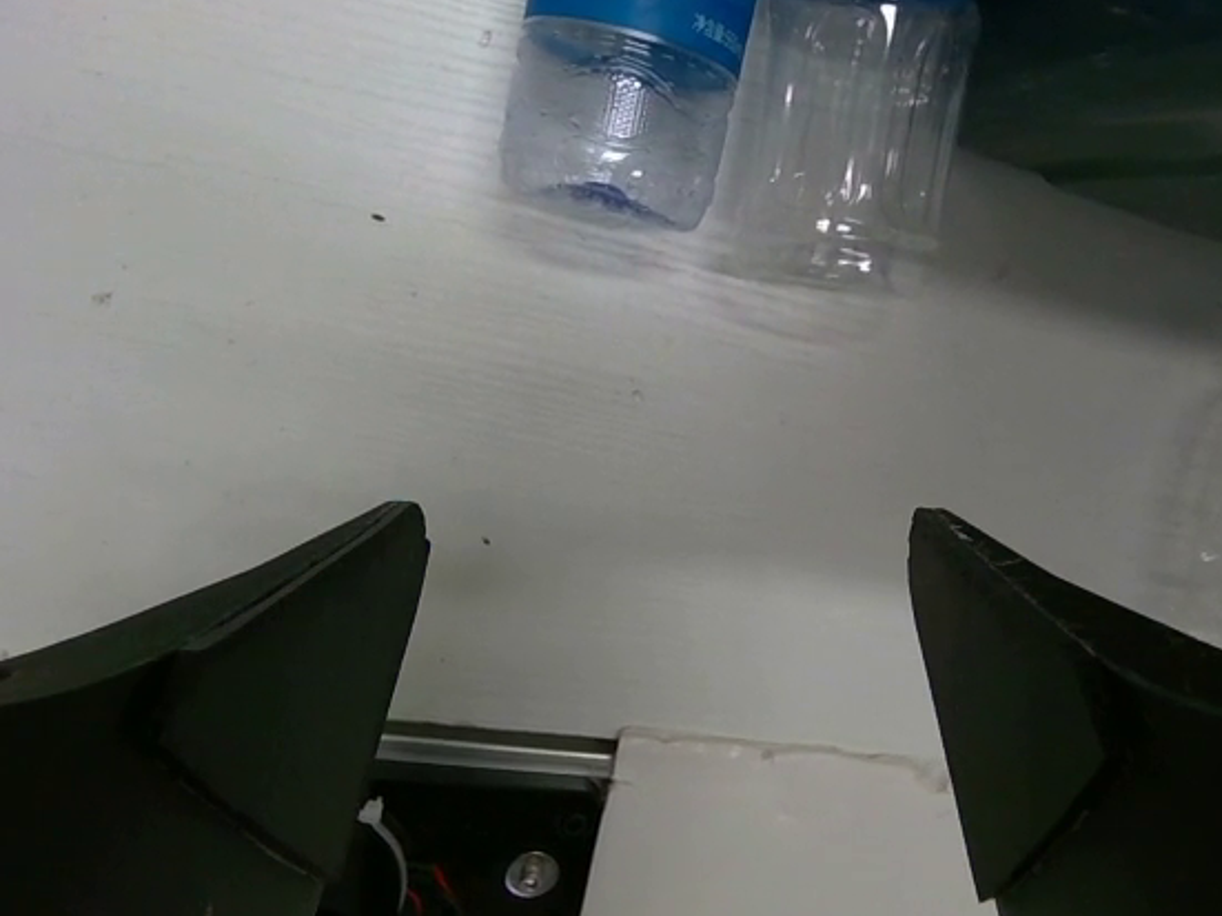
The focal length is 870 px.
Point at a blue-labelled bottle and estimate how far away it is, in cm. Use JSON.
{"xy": [628, 41], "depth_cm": 22.1}
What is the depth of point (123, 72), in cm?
25.4
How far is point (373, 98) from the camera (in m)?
0.268
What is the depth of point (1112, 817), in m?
0.078
